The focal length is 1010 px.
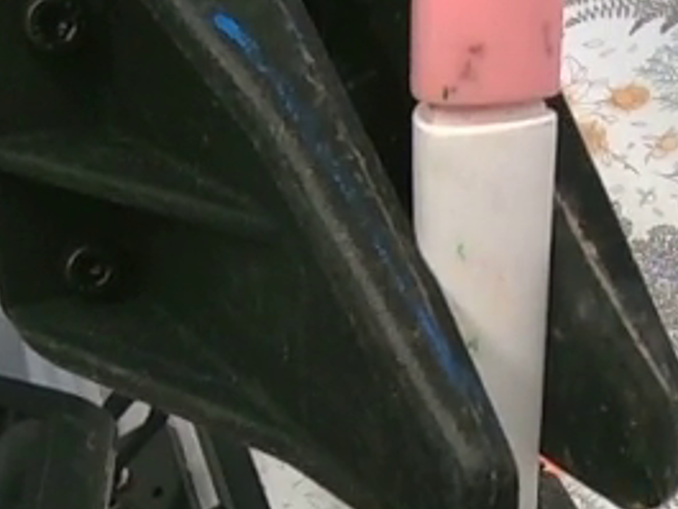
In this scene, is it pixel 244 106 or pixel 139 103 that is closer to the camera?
pixel 244 106

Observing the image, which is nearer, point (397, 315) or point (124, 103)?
point (397, 315)

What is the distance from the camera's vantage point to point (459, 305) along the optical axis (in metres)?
0.086

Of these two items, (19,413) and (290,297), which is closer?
(290,297)

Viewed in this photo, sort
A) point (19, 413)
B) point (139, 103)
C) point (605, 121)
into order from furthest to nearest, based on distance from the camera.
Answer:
point (605, 121), point (19, 413), point (139, 103)

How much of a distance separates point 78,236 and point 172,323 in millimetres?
17

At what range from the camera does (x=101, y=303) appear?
13.0cm

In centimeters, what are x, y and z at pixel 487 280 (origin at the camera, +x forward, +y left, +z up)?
(8.6, -1.3, -0.2)

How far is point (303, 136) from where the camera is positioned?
8.9cm

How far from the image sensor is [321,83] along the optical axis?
0.092m

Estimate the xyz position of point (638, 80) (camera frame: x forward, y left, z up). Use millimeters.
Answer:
(553, -166, 97)

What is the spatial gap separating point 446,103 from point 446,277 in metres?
0.014

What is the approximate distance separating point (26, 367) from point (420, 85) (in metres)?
0.621

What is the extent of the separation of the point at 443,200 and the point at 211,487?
45.7cm

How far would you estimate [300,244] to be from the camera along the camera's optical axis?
90mm

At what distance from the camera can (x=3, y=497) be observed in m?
0.383

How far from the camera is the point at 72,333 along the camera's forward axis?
0.414 feet

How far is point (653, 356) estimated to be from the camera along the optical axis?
0.087 metres

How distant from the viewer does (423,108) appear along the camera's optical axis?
0.086 m

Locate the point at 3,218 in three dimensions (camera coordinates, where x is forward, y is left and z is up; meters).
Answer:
(0.126, 0.039, 0.004)

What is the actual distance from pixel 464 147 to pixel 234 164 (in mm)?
25

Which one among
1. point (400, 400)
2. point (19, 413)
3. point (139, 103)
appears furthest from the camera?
point (19, 413)

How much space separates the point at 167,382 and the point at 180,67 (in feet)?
0.112
